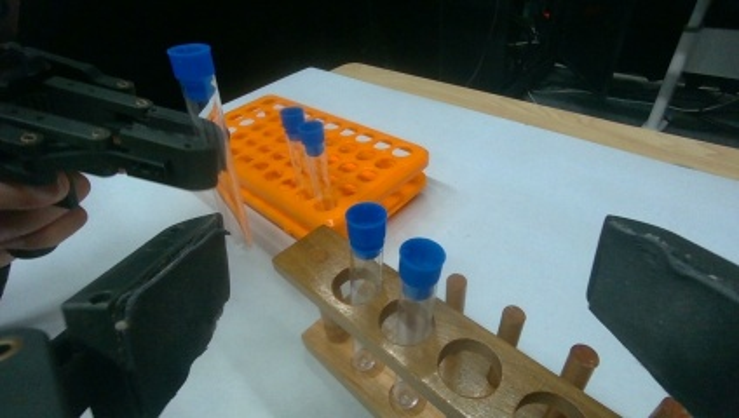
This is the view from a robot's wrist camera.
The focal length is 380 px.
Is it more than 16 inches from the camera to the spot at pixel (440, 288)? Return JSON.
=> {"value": false}
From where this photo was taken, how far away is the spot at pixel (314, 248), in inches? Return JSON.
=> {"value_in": 7.6}
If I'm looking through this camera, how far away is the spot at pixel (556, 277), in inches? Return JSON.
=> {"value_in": 10.6}
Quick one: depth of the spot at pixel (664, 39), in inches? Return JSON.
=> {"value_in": 67.5}
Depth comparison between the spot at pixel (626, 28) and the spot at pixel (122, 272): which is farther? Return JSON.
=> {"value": "spot at pixel (626, 28)"}
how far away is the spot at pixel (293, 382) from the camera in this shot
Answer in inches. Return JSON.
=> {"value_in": 9.0}
